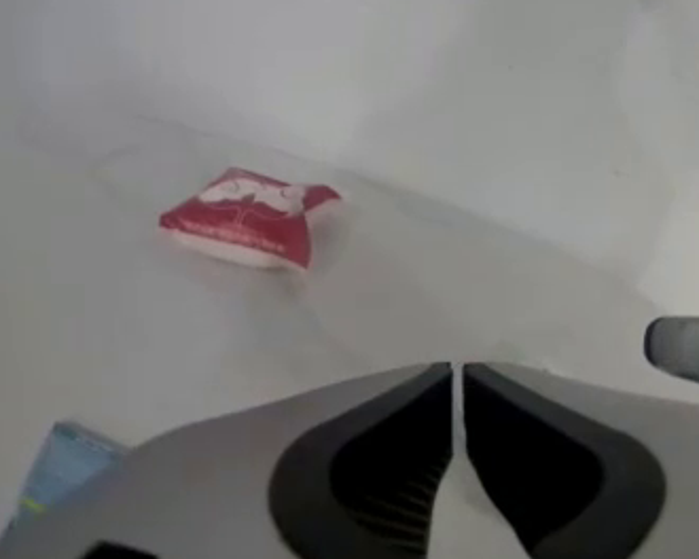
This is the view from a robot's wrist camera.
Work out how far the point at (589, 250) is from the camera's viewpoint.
327 millimeters
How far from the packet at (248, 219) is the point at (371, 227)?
112 millimeters
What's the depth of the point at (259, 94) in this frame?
305 millimeters
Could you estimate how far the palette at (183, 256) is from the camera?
not in frame
